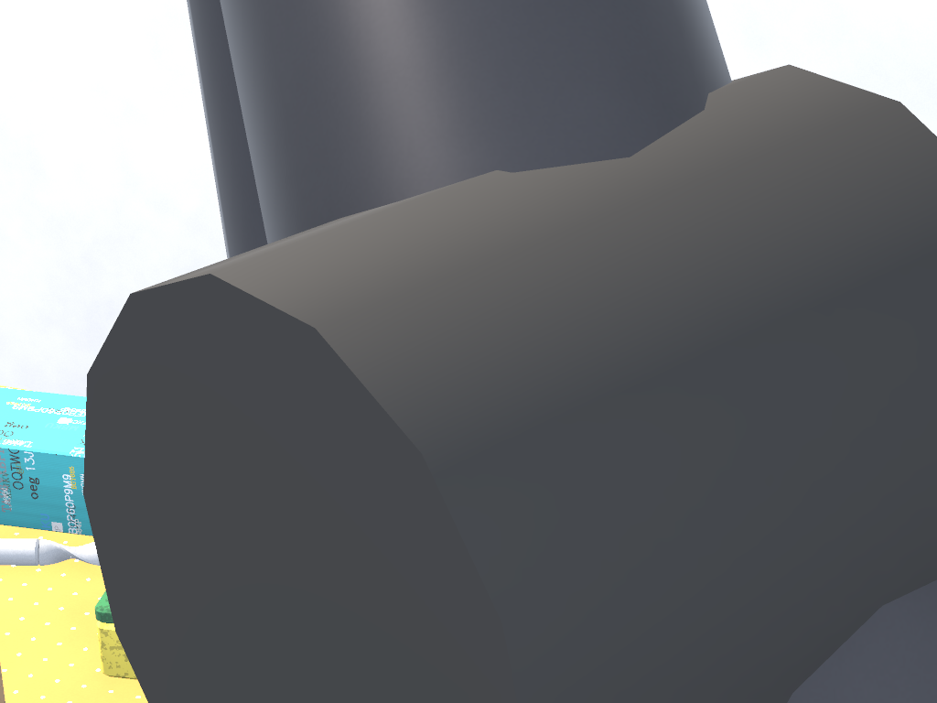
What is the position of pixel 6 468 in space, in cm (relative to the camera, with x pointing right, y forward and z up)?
(-18.2, 103.1, -4.6)

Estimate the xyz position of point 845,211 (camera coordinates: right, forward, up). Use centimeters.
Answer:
(5.5, 37.8, 2.0)

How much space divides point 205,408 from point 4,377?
126.0cm

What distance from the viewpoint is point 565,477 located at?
0.34 metres

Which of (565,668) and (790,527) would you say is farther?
(790,527)

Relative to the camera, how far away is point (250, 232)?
2.085ft

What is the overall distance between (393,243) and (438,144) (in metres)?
0.03

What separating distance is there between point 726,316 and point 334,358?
2.25 inches

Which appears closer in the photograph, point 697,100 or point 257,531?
point 257,531

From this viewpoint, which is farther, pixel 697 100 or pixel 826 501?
pixel 697 100

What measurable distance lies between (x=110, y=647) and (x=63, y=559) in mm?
86

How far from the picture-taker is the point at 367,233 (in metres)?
0.36

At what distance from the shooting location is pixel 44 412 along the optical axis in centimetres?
105.1

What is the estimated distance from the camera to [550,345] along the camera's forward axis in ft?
1.13

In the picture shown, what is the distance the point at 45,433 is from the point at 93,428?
25.70 inches

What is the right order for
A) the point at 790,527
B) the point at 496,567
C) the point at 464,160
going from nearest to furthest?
the point at 496,567, the point at 790,527, the point at 464,160

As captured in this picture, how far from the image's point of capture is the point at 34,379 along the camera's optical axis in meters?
1.59

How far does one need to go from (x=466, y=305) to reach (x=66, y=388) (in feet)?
4.15

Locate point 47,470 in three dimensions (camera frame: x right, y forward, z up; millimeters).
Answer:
(-166, 1026, -47)

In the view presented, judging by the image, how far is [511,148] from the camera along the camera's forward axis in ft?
1.25

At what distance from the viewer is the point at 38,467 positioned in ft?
3.37

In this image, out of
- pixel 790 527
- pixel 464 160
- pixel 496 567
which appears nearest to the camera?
pixel 496 567

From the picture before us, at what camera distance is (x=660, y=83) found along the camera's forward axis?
39.6cm
